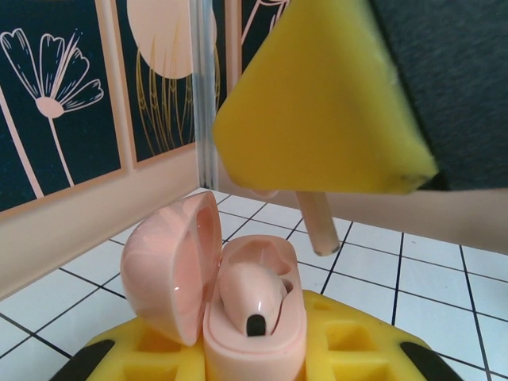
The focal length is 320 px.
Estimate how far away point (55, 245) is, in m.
0.530
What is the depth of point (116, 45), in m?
0.568
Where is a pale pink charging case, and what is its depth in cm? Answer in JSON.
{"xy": [255, 349], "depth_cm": 5.5}
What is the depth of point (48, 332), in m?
0.391
